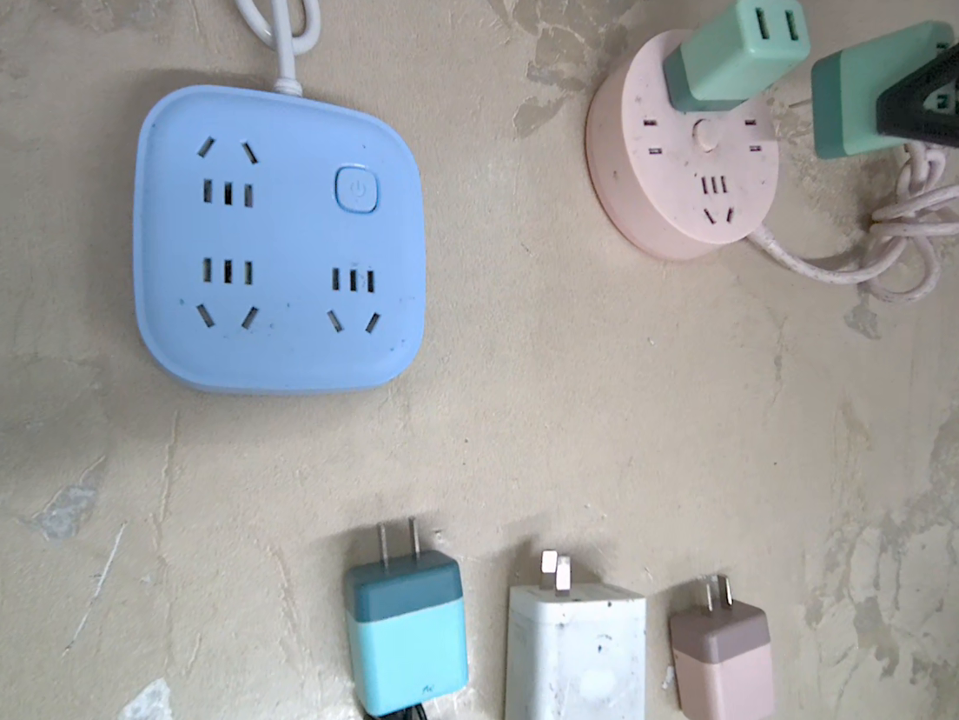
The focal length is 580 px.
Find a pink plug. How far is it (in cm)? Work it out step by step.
Location: (719, 633)
Edges: (673, 659), (771, 648)
Apparent span = √((771 − 673)² + (659 − 648)²) = 99 px
Physical span ≈ 4.6 cm
Depth = focal length × physical span ÷ apparent span = 580 × 4.6 ÷ 99 = 26.9 cm
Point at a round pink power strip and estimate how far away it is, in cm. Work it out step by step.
Location: (684, 173)
Edges: (606, 81), (753, 228)
Apparent span = √((753 − 606)² + (228 − 81)²) = 208 px
Physical span ≈ 10.1 cm
Depth = focal length × physical span ÷ apparent span = 580 × 10.1 ÷ 208 = 28.2 cm
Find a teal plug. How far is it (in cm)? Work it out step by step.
Location: (749, 46)
Edges: (711, 21), (762, 89)
Apparent span = √((762 − 711)² + (89 − 21)²) = 85 px
Physical span ≈ 3.7 cm
Depth = focal length × physical span ÷ apparent span = 580 × 3.7 ÷ 85 = 25.2 cm
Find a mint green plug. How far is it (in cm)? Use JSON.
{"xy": [864, 68], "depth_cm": 25.1}
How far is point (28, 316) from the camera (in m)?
0.19
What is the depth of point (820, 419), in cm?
33.3
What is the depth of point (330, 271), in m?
0.20
